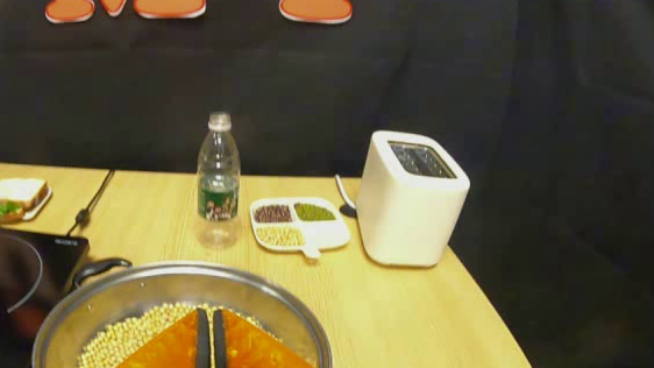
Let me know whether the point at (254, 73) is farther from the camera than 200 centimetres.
no
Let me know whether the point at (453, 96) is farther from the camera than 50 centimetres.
yes
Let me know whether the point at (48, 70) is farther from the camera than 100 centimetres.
no
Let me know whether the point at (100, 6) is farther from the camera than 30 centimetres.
yes
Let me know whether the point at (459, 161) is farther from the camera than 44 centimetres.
yes
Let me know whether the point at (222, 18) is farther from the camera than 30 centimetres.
yes
